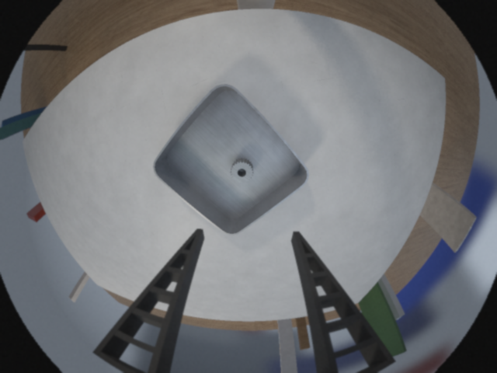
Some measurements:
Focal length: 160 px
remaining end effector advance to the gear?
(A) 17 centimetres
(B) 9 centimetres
A
